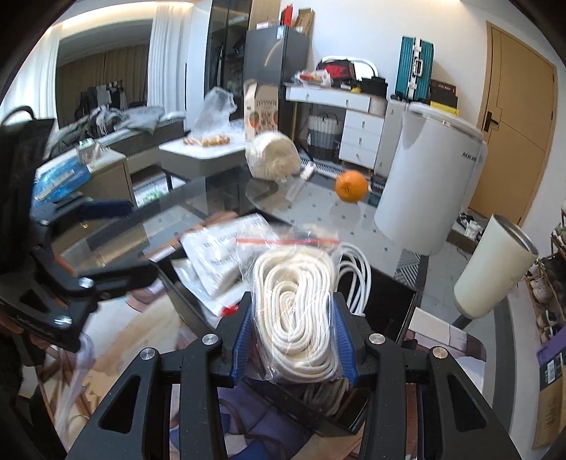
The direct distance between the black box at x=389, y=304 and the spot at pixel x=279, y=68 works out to 227.8 centimeters.
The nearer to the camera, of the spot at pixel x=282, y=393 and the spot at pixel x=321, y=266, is the spot at pixel x=282, y=393.
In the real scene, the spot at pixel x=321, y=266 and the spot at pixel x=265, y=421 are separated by 12.9 centimeters, point to point.
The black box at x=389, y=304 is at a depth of 16.5 centimeters.
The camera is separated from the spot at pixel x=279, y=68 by 159.1 centimeters.
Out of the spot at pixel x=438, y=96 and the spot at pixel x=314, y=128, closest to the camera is the spot at pixel x=438, y=96.
